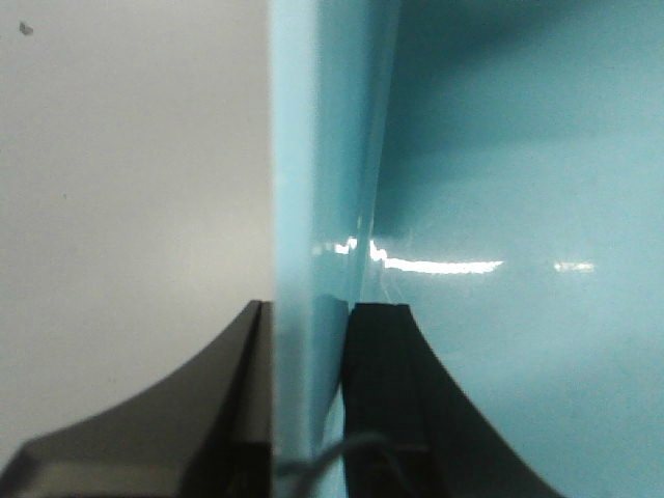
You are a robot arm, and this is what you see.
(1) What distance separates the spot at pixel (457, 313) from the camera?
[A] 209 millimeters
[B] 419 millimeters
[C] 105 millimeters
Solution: A
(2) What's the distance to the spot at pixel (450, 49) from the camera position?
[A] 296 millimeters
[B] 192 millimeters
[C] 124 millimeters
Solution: B
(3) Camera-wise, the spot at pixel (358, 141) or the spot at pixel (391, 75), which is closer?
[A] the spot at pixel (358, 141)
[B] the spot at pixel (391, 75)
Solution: A
